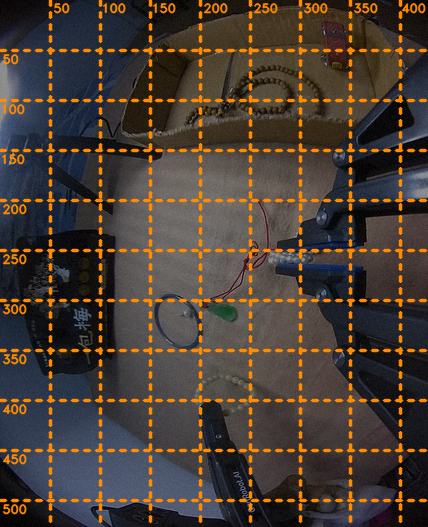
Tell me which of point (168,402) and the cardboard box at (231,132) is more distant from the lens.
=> Point (168,402)
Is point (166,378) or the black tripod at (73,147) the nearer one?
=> The black tripod at (73,147)
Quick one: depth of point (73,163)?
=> 36.1 cm
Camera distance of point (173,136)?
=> 14.2 cm
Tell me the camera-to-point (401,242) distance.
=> 12.3 cm
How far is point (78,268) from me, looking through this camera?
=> 22.2 cm
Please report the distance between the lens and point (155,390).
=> 27.0 cm
